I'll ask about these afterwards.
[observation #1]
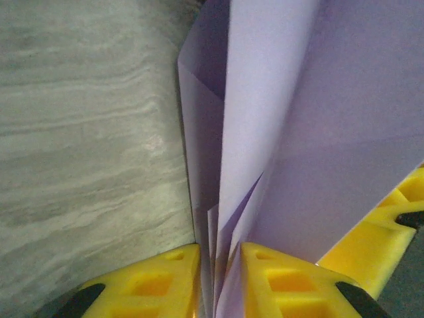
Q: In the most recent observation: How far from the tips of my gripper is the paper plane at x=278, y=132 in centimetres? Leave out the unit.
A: 4.9
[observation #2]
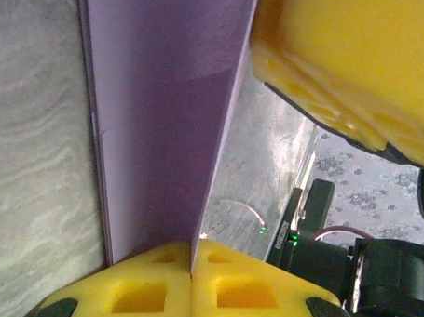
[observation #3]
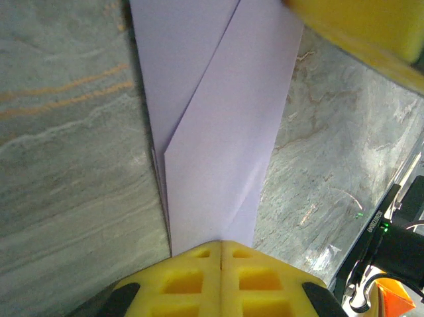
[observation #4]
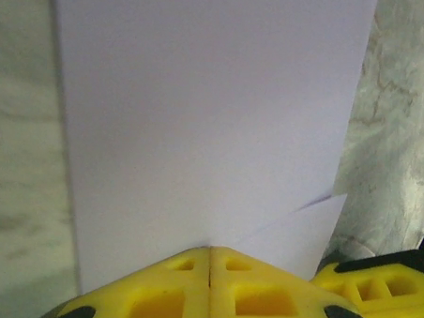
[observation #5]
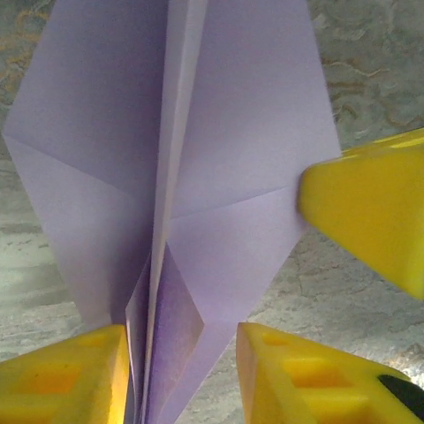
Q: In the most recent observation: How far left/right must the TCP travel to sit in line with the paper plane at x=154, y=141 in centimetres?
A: left: 0.8
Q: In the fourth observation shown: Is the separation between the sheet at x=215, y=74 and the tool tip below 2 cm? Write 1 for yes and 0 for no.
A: 0
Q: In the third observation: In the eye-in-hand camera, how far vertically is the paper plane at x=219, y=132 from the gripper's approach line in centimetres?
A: up: 4.6
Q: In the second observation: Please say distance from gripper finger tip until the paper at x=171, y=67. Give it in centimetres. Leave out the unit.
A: 5.2
